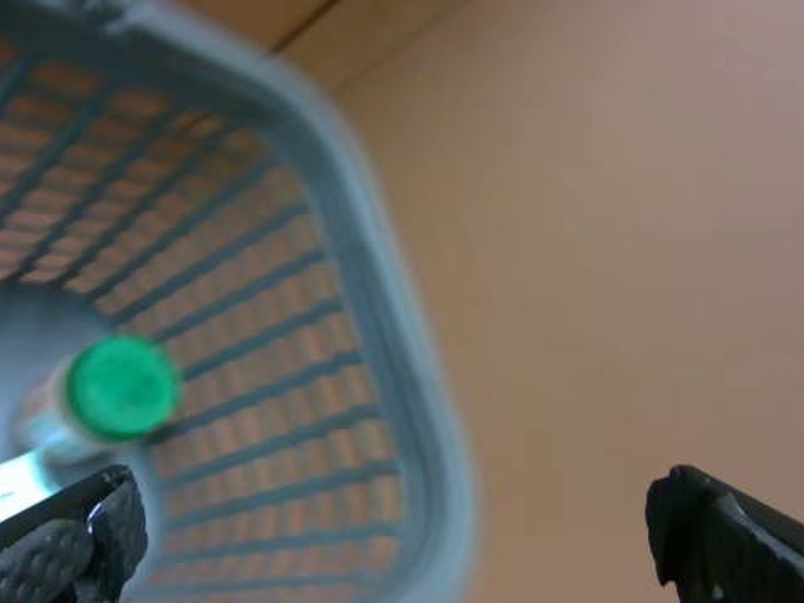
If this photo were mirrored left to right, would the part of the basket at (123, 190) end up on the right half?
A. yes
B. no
A.
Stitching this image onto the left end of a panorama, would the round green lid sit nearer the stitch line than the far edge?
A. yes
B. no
B.
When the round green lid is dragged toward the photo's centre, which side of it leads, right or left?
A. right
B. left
A.
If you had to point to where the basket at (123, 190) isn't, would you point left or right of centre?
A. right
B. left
A.
